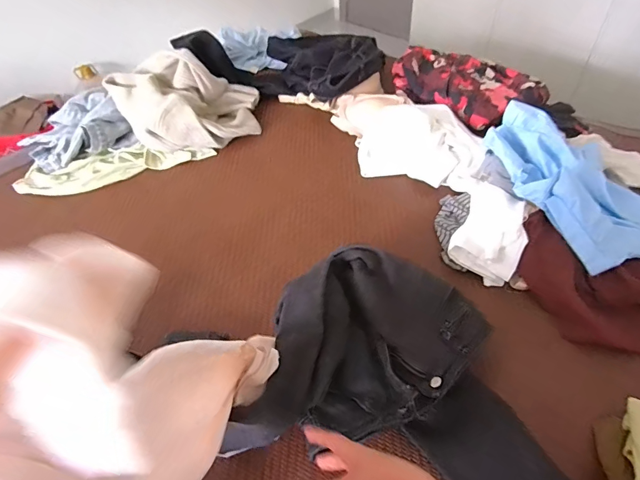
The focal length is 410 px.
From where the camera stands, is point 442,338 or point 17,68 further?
point 17,68

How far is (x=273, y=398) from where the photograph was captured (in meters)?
0.553

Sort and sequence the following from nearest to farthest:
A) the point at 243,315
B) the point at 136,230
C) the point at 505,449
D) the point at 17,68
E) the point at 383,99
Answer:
the point at 505,449, the point at 243,315, the point at 136,230, the point at 383,99, the point at 17,68

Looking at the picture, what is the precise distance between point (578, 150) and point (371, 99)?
0.510 m

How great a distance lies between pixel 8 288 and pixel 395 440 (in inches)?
21.72

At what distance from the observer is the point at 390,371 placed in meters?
0.587

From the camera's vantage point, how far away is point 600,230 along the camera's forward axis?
2.234 feet

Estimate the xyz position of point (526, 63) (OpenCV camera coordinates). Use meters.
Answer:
(0.886, -0.757, 1.730)

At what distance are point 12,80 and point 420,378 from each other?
1.919 m

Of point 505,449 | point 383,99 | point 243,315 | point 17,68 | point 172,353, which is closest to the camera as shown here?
point 172,353

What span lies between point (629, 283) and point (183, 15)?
93.14 inches

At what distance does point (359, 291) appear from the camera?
0.650 m

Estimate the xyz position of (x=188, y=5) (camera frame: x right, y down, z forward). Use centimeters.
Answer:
(-70.0, -124.3, 219.7)

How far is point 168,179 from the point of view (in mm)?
999

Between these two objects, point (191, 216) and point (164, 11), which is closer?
point (191, 216)

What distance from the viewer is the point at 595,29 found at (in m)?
1.496

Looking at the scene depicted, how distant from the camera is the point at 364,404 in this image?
57.7 centimetres

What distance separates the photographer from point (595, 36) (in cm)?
151.2

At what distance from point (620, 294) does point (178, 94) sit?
101.5 centimetres

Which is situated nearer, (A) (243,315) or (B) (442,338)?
(B) (442,338)

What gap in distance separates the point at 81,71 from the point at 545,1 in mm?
1982

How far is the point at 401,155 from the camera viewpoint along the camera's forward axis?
95.6 cm

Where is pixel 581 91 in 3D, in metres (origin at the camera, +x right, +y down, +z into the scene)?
(1.062, -0.602, 1.633)
